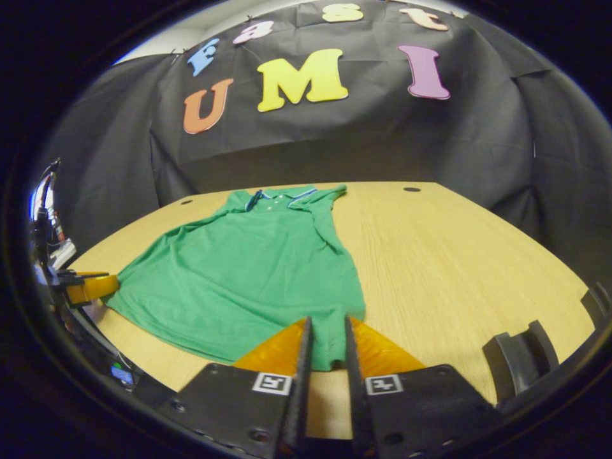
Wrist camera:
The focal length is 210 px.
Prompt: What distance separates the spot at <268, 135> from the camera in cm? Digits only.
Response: 71.5

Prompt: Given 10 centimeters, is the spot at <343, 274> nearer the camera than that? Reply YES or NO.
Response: NO.

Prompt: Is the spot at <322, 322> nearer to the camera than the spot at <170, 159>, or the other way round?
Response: spot at <322, 322>

